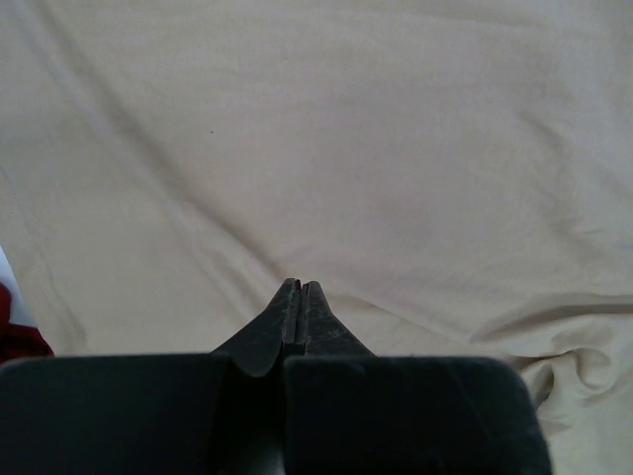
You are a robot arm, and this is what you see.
- What is the Euclidean distance between pixel x=372, y=251 and pixel x=205, y=83 in millimetres? A rough figure will do. Write numbers in words.
- One hundred fifty-five millimetres
- Report the depth value at pixel x=97, y=80. Report lengths in millimetres. A rough figure will do. Write numbers in words.
- Two hundred thirty-one millimetres
- Pixel x=497, y=298 or pixel x=205, y=83: which one is farther away from the camera?
- Pixel x=497, y=298
- the depth at pixel x=510, y=89 in millimetres? A rough figure will do. Write numbers in words.
- Two hundred forty-eight millimetres
- At what distance from the camera does pixel x=372, y=251 appear in millimetres? A rough figure will do. Write numbers in words.
- Two hundred seventy-seven millimetres
- What depth does the camera see pixel x=580, y=165 at in millimetres? A rough figure will do. Write numbers in words.
- Two hundred sixty-four millimetres
